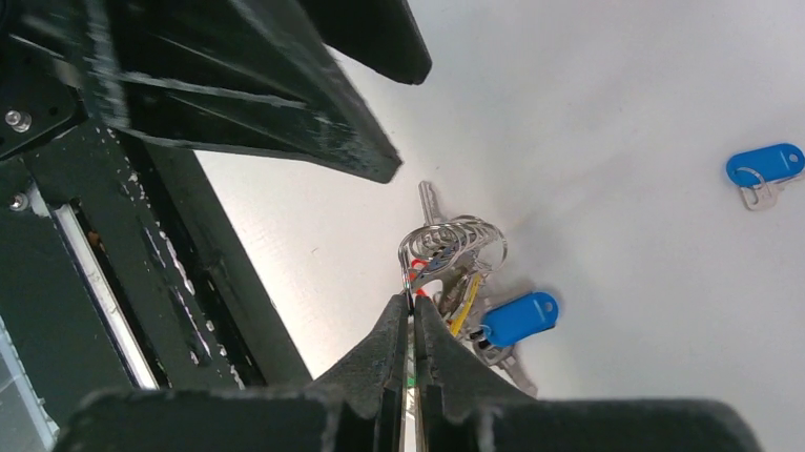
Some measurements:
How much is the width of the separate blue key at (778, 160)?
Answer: 2.1 cm
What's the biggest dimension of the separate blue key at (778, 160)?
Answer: 4.8 cm
